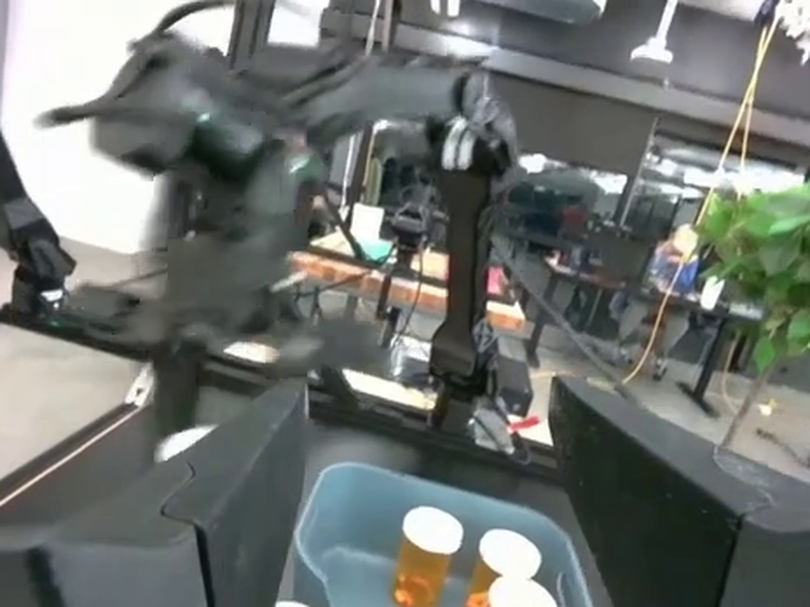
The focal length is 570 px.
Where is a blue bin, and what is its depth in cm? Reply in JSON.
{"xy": [365, 496], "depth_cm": 47.9}
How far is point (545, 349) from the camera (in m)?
4.399
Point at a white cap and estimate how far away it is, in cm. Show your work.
Position in the image: (432, 525)
Edge pixels: (403, 520), (461, 540)
Size in the image = √((461 − 403)² + (540 − 520)²) = 61 px
Actual size ≈ 4.7 cm
Distance from the camera = focal length × actual size ÷ size in the image = 570 × 4.7 ÷ 61 = 43.9 cm
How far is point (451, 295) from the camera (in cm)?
66.6
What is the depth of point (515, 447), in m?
0.735
